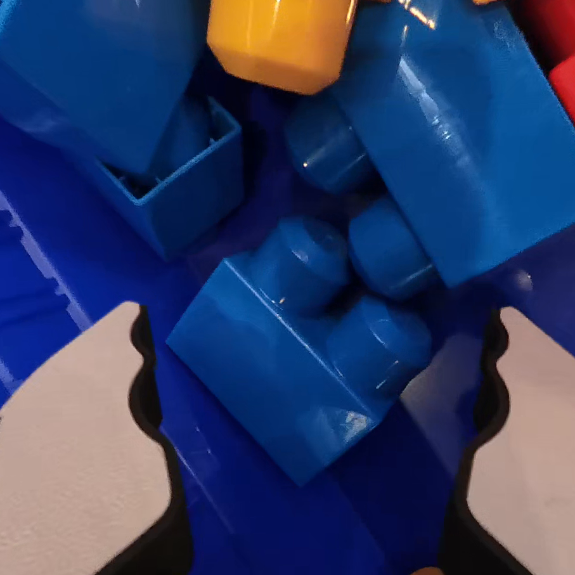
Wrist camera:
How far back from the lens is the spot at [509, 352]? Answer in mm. 102
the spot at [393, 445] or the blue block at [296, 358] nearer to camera blue block at [296, 358]
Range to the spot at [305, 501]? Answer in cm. 16.9
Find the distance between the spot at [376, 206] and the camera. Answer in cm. 12.8
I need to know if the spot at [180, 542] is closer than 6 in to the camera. Yes.
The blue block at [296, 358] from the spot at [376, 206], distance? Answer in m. 0.046
